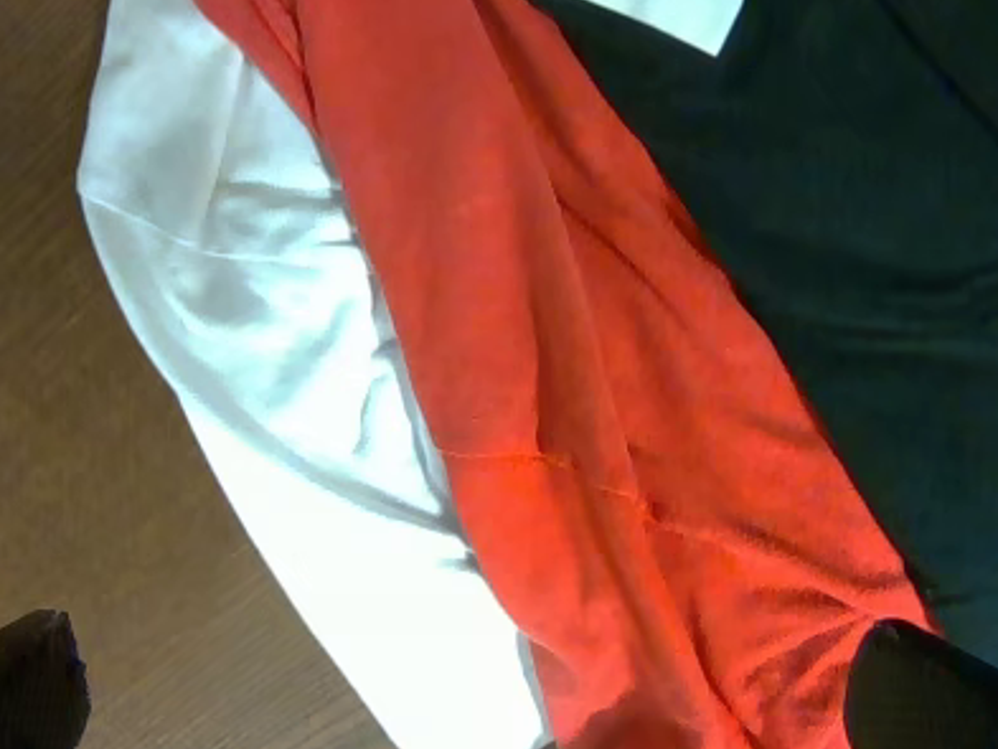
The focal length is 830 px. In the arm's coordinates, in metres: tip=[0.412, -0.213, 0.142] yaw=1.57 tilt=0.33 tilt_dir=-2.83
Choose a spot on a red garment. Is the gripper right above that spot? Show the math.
Red garment: at (689, 562)
Spot straight below the gripper: (517, 431)
Gap right in the image ≈ 0.047 m
Gap up in the image ≈ -0.036 m
Image right, in the arm's axes = (cos(yaw), sin(yaw)) = (cos(1.57), sin(1.57)) = (0.001, 1.000)
Image up, in the arm's axes = (-sin(yaw), cos(yaw)) = (-1.000, 0.001)
Move = gap right × image right + gap up × image up = 0.047 × (0.001, 1.000) + (-0.036) × (-1.000, 0.001) = (0.036, 0.047) m
New position = tip + move = (0.412, -0.213) + (0.036, 0.047) = (0.448, -0.166) m
Distance to move = √(0.036² + 0.047²) = 0.059 m
Lined up (within 0.02 m)? 0.059 ≥ 0.02, so no
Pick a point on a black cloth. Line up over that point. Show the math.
Black cloth: at (966, 148)
Spot straight below the gripper: (517, 431)
Gap right in the image ≈ 0.108 m
Gap up in the image ≈ 0.074 m
Image right, in the arm's axes = (cos(yaw), sin(yaw)) = (cos(1.57), sin(1.57)) = (0.001, 1.000)
Image up, in the arm's axes = (-sin(yaw), cos(yaw)) = (-1.000, 0.001)
Move = gap right × image right + gap up × image up = 0.108 × (0.001, 1.000) + 0.074 × (-1.000, 0.001) = (-0.074, 0.108) m
New position = tip + move = (0.412, -0.213) + (-0.074, 0.108) = (0.338, -0.105) m
Distance to move = √((-0.074)² + 0.108²) = 0.131 m
Lined up before the move (within 0.02 m)? 0.131 ≥ 0.02, so no
